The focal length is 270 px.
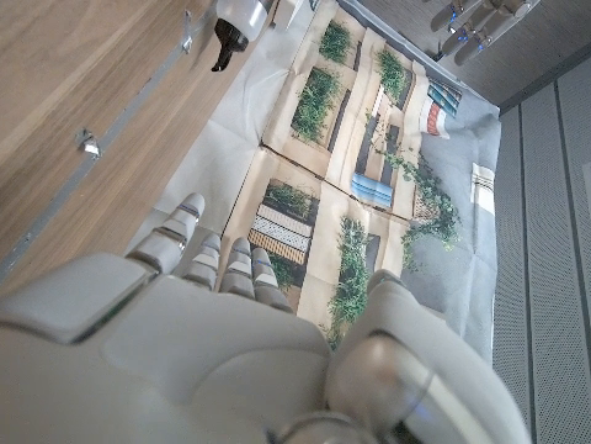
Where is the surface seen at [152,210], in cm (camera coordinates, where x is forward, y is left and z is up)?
(50.8, 27.0, 2.0)

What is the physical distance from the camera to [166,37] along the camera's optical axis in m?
0.277

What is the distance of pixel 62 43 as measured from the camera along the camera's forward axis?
0.164 metres

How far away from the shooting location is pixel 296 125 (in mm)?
710

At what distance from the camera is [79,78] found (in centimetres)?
18.9

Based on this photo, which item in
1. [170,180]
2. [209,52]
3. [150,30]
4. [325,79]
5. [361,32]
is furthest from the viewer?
[361,32]

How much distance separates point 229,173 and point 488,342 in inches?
29.32

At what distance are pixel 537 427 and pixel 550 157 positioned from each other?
1317mm

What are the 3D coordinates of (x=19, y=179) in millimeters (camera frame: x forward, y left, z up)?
(178, 184, 26)

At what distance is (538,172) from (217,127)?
6.150ft

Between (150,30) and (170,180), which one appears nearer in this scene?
(150,30)

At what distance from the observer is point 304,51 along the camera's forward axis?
2.644 feet

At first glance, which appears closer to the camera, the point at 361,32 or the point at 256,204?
the point at 256,204

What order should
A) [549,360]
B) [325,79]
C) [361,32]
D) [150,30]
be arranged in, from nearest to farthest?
[150,30] → [325,79] → [361,32] → [549,360]

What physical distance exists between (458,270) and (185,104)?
0.728 meters

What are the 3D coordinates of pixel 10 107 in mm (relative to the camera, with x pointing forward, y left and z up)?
(150, 158, 58)

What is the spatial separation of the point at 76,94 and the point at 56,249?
0.152 m

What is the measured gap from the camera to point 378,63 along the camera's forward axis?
36.00 inches

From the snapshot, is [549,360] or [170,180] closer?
[170,180]

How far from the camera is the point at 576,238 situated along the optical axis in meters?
1.282

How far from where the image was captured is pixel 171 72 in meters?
0.323

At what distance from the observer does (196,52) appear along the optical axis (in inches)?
14.41

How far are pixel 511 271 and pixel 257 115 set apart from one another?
1.518 meters
